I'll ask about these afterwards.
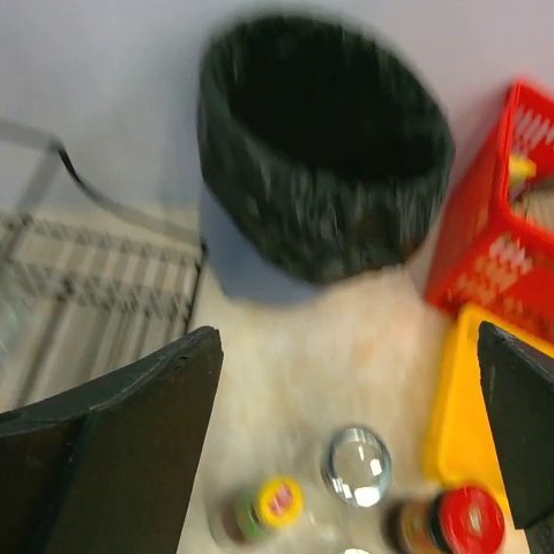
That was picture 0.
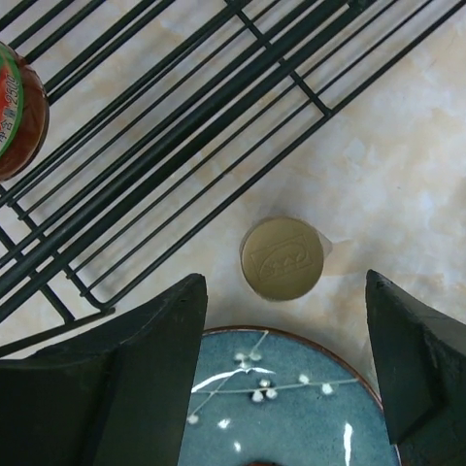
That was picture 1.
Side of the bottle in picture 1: left.
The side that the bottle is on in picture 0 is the right.
